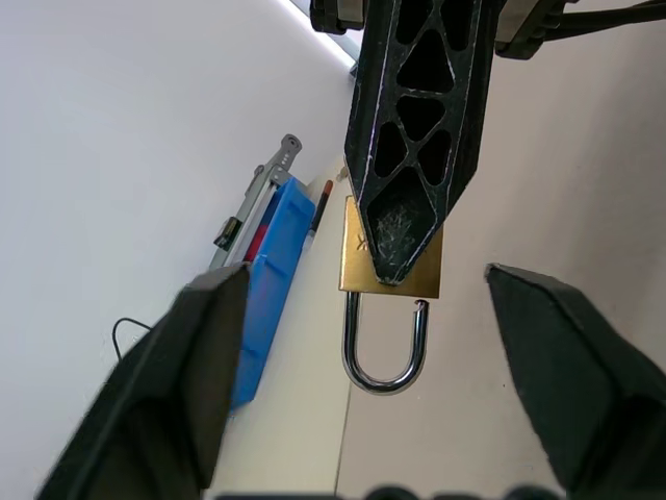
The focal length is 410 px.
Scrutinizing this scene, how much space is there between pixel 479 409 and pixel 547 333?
144 millimetres

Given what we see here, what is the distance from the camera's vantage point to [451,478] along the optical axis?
0.19 meters

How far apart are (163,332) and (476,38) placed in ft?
0.28

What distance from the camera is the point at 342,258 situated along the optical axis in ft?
0.31

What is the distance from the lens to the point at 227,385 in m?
0.08

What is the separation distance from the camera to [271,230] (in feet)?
1.84

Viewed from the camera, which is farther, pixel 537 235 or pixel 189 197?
pixel 189 197

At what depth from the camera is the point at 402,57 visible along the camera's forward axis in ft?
0.28

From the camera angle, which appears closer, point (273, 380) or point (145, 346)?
point (145, 346)

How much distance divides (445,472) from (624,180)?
0.17m

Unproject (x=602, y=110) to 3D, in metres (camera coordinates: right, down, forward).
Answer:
(0.169, -0.090, 0.252)

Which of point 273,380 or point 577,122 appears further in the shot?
point 273,380

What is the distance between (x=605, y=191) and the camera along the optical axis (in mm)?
215

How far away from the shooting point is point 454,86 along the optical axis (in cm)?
8.3

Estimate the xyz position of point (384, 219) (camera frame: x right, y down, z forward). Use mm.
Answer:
(11, -8, 89)

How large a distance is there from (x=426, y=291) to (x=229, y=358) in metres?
0.05

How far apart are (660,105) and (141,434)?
281 millimetres

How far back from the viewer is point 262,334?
18.88 inches

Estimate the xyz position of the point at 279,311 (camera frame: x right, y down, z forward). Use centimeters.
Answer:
(-6.6, 7.2, 51.3)

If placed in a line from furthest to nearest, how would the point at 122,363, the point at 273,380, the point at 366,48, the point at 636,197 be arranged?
the point at 273,380 → the point at 636,197 → the point at 366,48 → the point at 122,363

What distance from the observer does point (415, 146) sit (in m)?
0.09

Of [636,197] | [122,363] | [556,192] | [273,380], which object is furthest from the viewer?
[273,380]
